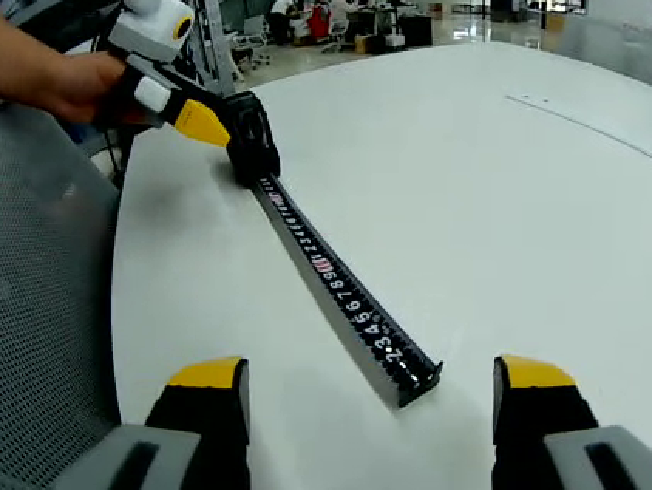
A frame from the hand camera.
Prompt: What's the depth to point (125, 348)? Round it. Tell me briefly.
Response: From the lens, point (125, 348) is about 19 cm away.

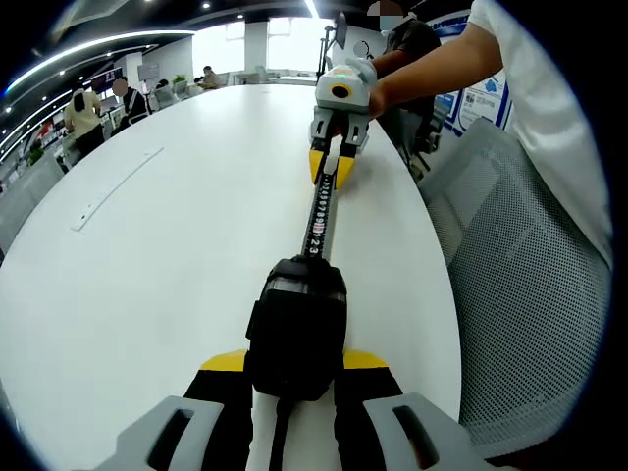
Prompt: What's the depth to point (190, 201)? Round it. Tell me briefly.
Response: From the lens, point (190, 201) is about 25 cm away.

